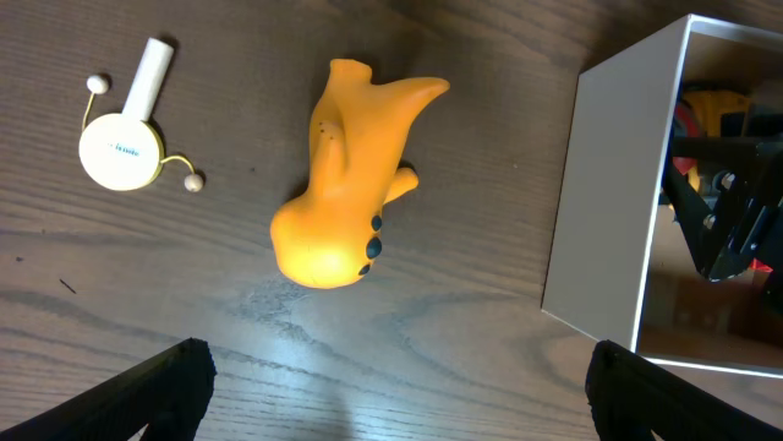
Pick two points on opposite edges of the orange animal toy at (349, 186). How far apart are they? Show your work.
True size ≈ 12.9 cm
Edges: (313, 287), (388, 84)
Apparent size = √((388 − 313)² + (287 − 84)²) = 216 px
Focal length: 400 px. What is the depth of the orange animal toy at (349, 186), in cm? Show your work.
Distance = focal length × true size / apparent size = 400 × 12.9 / 216 = 23.9 cm
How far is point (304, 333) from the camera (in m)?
0.29
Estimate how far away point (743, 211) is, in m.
0.16
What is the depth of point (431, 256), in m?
0.30
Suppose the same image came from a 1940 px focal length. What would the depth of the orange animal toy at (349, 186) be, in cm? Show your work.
Distance = focal length × true size / apparent size = 1940 × 12.9 / 216 = 115.9 cm
